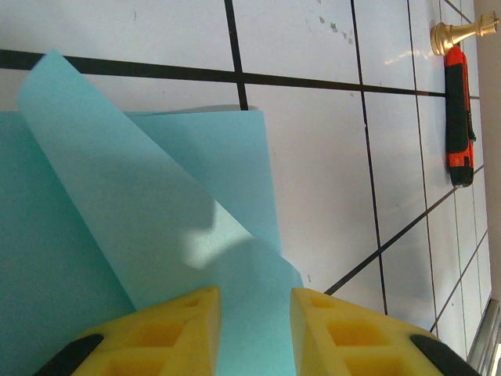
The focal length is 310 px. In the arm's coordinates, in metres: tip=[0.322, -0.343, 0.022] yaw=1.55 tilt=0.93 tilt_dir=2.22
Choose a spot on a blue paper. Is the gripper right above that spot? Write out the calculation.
Blue paper: at (169, 242)
Spot straight below the gripper: (242, 299)
Offset right in the picture ≈ -0.025 m
Offset up in the picture ≈ 0.019 m
Picture right, in the arm's axes = (cos(yaw), sin(yaw)) = (cos(1.55), sin(1.55)) = (0.021, 1.000)
Picture up, in the arm's axes = (-sin(yaw), cos(yaw)) = (-1.000, 0.021)
Move = offset right × picture right + offset up × picture up = -0.025 × (0.021, 1.000) + 0.019 × (-1.000, 0.021) = (-0.020, -0.025) m
Goal = tip + move = (0.322, -0.343) + (-0.020, -0.025) = (0.302, -0.368) m
Length of the move = √((-0.020)² + (-0.025)²) = 0.032 m
Lined up (within 0.02 m)? 0.032 ≥ 0.02, so no
